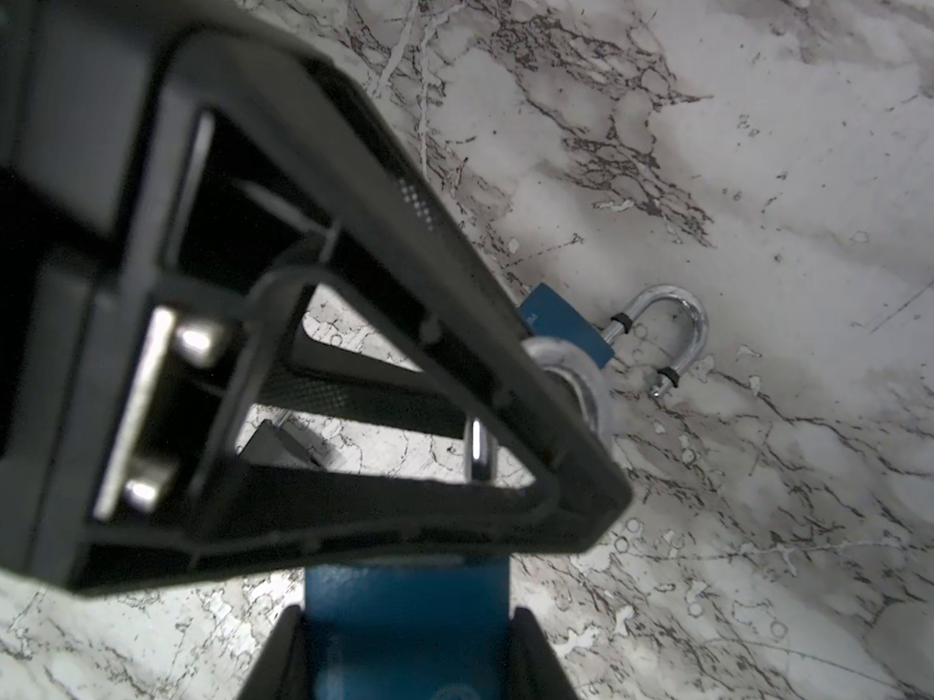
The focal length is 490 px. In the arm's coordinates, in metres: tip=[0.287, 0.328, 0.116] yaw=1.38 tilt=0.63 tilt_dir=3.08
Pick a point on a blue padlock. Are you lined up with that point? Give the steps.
Blue padlock: pixel (403, 688)
Spot straight below the gripper: (411, 637)
Error right in the image ≈ 0.001 m
Error up in the image ≈ -0.003 m
Image right, in the arm's axes = (cos(yaw), sin(yaw)) = (cos(1.38), sin(1.38)) = (0.190, 0.982)
Image up, in the arm's axes = (-sin(yaw), cos(yaw)) = (-0.982, 0.190)
Move = error right × image right + error up × image up = 0.001 × (0.190, 0.982) + (-0.003) × (-0.982, 0.190) = (0.003, 0.000) m
Goal = tip + move = (0.287, 0.328) + (0.003, 0.000) = (0.290, 0.328) m
Length of the move = √(0.003² + 0.000²) = 0.003 m
Lined up (within 0.02 m)? 0.003 < 0.02, so yes
